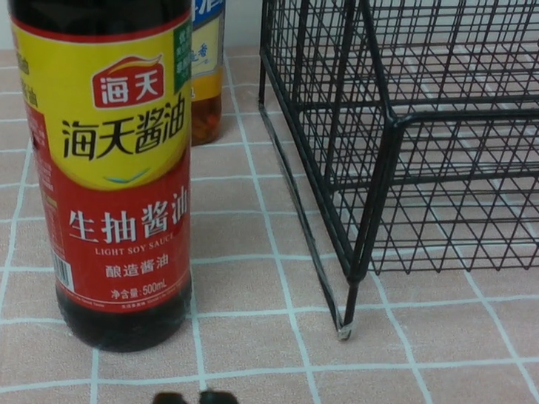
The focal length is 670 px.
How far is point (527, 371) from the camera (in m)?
0.30
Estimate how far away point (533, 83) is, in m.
0.51
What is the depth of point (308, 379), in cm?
29.8
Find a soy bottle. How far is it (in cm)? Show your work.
Position in the image: (114, 171)
Edge pixels: (38, 176), (189, 176)
Size in pixels = 189 - 38 = 151 px
Real size ~ 5.6 cm
Depth = focal length * real size / size in pixels = 670 * 5.6 / 151 = 24.8 cm
